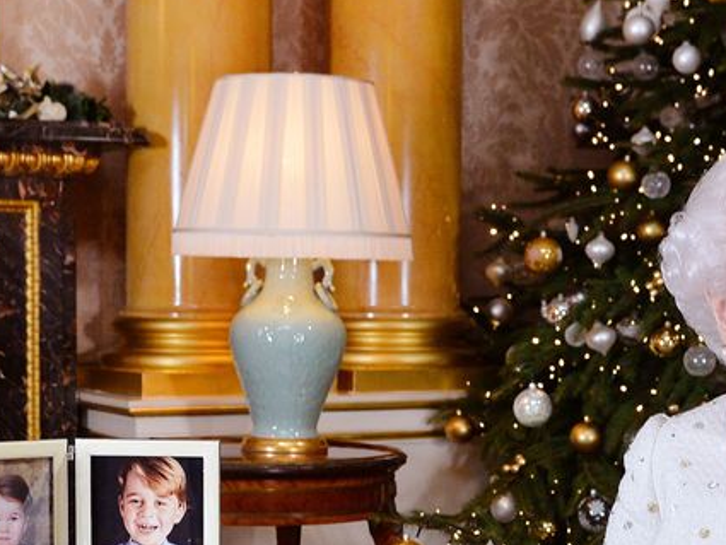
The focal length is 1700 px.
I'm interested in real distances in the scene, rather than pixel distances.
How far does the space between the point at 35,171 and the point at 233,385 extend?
74 centimetres

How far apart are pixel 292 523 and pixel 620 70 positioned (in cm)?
147

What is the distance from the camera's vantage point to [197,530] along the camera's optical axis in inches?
69.9

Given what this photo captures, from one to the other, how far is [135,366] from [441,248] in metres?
0.88

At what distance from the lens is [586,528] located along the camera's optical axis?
3.82 metres

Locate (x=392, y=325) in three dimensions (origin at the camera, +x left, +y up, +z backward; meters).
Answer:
(-0.07, -0.14, -4.39)

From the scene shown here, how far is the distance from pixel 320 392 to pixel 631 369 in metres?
0.71

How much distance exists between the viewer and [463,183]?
4.83 metres

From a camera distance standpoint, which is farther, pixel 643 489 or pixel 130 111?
pixel 130 111

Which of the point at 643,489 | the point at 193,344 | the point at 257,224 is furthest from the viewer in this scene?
the point at 193,344

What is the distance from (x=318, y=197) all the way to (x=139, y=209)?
918 mm

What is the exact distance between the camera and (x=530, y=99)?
4912 millimetres

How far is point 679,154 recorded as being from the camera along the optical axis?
3882mm

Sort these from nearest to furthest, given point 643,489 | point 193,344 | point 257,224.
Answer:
point 643,489, point 257,224, point 193,344

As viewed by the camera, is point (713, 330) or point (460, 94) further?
point (460, 94)

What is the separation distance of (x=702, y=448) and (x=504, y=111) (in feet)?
9.76

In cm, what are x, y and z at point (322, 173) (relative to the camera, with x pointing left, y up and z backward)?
(9, 20, -351)

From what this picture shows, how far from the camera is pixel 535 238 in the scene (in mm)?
4151

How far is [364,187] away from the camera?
3542 mm

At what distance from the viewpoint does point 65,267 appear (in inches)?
160

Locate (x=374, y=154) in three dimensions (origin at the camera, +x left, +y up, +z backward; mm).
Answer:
(-24, 250, -3602)

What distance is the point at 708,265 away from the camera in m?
1.96
